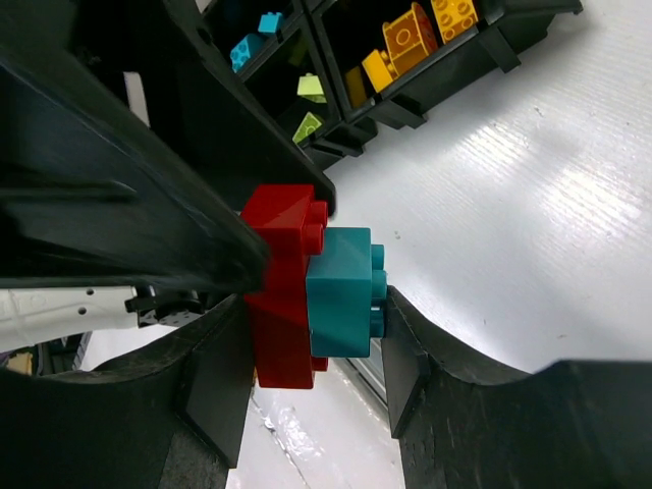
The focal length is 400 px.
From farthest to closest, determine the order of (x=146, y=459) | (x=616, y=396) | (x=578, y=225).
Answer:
(x=578, y=225) → (x=146, y=459) → (x=616, y=396)

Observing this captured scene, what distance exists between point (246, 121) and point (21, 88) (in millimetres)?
67

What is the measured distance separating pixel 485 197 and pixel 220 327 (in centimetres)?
29.6

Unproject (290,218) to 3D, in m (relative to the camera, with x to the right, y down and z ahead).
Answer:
(-0.013, -0.007, 0.115)

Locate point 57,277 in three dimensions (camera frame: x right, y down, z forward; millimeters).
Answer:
(-68, 9, 97)

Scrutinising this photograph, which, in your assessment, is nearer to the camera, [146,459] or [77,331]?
[146,459]

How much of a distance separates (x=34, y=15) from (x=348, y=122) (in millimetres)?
264

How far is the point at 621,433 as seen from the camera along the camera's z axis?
30 millimetres

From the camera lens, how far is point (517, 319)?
324mm

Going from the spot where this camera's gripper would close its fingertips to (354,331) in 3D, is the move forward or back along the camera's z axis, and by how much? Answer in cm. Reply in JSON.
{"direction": "back", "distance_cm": 2.7}

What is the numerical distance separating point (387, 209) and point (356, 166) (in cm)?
6.2

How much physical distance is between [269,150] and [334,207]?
0.099 feet

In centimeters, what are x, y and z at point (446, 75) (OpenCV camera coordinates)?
(9.0, -13.4, 32.1)

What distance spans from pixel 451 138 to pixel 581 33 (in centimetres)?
12.0

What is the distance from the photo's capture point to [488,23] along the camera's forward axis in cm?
26.7

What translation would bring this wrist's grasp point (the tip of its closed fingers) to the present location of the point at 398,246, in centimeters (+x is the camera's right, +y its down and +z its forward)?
(6.9, -1.5, 24.5)

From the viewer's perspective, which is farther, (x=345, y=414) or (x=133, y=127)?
(x=345, y=414)

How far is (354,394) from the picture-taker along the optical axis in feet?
1.369

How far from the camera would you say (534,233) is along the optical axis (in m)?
0.317

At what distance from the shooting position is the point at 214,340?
92 mm

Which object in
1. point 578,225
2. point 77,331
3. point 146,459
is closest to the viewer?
point 146,459

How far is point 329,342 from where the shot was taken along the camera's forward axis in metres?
0.125

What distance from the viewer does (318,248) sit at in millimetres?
113

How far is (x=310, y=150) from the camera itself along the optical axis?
0.381 m

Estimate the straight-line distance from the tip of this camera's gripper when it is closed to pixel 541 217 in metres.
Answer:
0.239

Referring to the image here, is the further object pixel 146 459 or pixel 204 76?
pixel 204 76

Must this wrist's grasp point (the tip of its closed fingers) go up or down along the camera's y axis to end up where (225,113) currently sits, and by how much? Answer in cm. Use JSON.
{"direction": "up", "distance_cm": 6.4}
